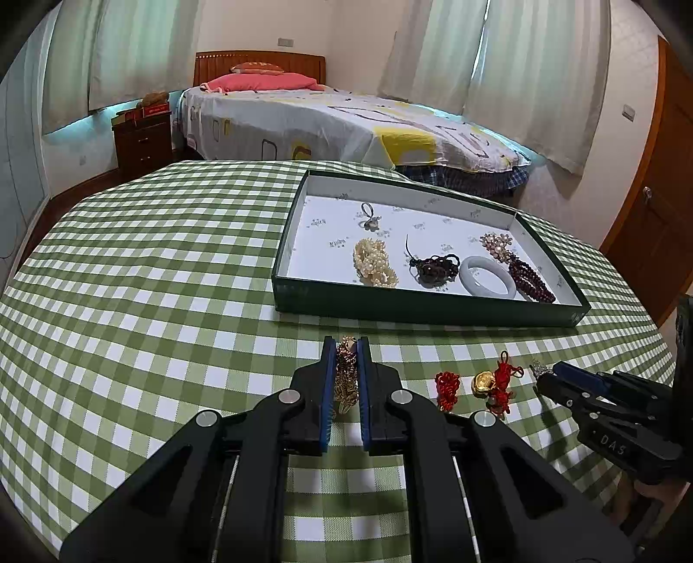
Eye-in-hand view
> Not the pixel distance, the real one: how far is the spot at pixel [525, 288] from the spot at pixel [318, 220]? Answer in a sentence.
distance from the spot at pixel [525, 288] to the spot at pixel [318, 220] is roughly 24.9 cm
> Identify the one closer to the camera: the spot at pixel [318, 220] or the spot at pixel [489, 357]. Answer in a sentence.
Of the spot at pixel [318, 220] and the spot at pixel [489, 357], the one in front from the camera's view is the spot at pixel [489, 357].
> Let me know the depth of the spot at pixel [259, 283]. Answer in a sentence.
Along the camera's viewing axis, the spot at pixel [259, 283] is 21.3 cm out.
